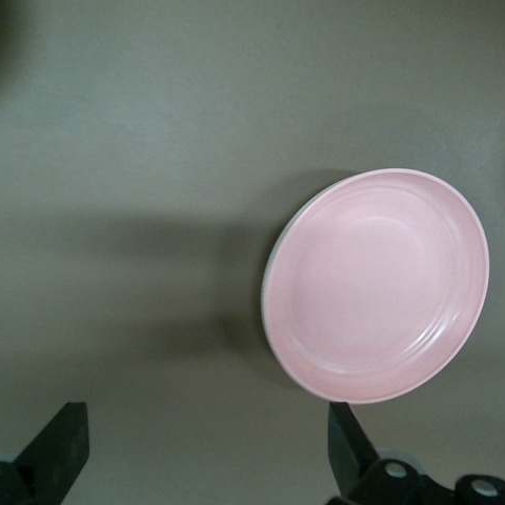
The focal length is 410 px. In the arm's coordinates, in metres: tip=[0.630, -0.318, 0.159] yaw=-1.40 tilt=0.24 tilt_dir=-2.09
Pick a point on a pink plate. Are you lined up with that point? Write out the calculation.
Pink plate: pixel (377, 273)
Where the gripper would land: (182, 286)
Offset right in the picture ≈ 0.164 m
Offset up in the picture ≈ 0.002 m
Picture right, in the arm's axes = (cos(yaw), sin(yaw)) = (cos(-1.40), sin(-1.40)) = (0.170, -0.985)
Picture up, in the arm's axes = (-sin(yaw), cos(yaw)) = (0.985, 0.170)
Move = offset right × picture right + offset up × picture up = 0.164 × (0.170, -0.985) + 0.002 × (0.985, 0.170) = (0.030, -0.161) m
Goal = tip + move = (0.630, -0.318) + (0.030, -0.161) = (0.660, -0.479) m
Distance to move = √(0.030² + (-0.161)²) = 0.164 m
Lined up (within 0.02 m)? 0.164 ≥ 0.02, so no
